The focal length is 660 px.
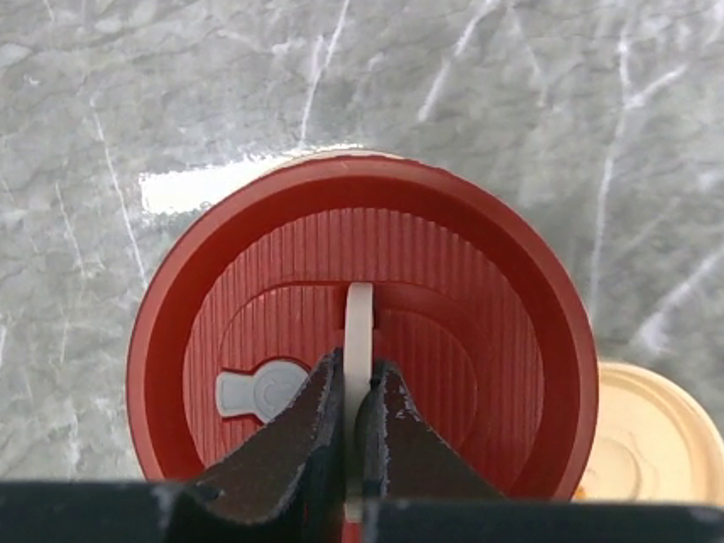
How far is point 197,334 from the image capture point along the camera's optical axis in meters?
0.167

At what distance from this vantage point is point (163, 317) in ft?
0.518

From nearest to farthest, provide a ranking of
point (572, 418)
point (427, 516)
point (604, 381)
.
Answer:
point (427, 516), point (572, 418), point (604, 381)

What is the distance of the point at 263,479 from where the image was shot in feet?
0.265

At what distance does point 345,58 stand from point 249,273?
0.419 feet

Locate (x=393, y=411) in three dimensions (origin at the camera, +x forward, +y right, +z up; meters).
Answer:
(0.107, 0.005, -0.023)

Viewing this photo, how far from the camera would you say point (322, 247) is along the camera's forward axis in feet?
0.545

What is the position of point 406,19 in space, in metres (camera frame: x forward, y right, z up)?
(0.260, 0.018, 0.098)

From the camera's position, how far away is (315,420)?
0.340ft

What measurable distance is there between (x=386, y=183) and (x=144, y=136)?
14.1 cm

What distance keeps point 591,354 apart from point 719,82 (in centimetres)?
17.0

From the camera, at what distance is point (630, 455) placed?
270 millimetres

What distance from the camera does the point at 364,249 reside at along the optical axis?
0.547ft

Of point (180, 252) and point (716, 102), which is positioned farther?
point (716, 102)

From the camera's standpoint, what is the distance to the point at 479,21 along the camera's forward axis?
0.853ft

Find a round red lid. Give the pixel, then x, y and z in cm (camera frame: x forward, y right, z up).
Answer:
[359,332], at (14.3, 0.0, -1.3)

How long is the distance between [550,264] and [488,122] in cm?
12.1

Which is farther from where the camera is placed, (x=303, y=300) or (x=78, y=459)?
(x=78, y=459)
